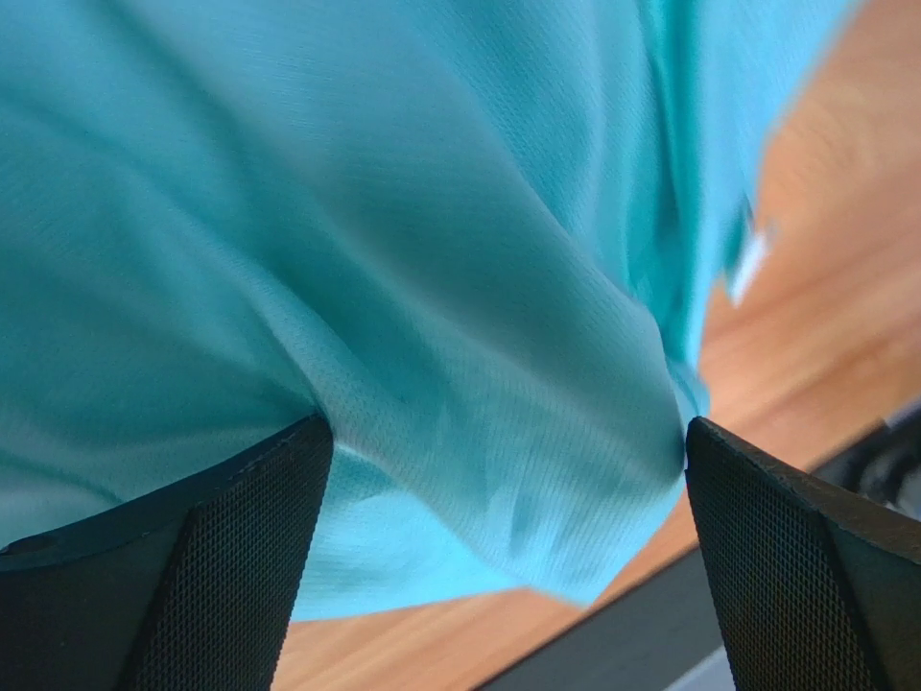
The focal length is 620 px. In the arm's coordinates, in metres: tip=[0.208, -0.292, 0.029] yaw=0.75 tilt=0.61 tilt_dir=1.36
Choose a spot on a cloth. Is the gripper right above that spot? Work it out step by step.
Cloth: at (318, 216)
Going straight down, the gripper lands at: (504, 430)
Gap right in the picture ≈ -0.032 m
Gap up in the picture ≈ 0.051 m
Picture right, in the arm's axes = (cos(yaw), sin(yaw)) = (cos(0.75), sin(0.75)) = (0.732, 0.682)
Picture up, in the arm's axes = (-sin(yaw), cos(yaw)) = (-0.682, 0.732)
Move = gap right × picture right + gap up × picture up = -0.032 × (0.732, 0.682) + 0.051 × (-0.682, 0.732) = (-0.058, 0.016) m
New position = tip + move = (0.208, -0.292) + (-0.058, 0.016) = (0.150, -0.276) m
Distance to move = √((-0.058)² + 0.016²) = 0.060 m
Lined up (within 0.02 m)? 0.060 ≥ 0.02, so no
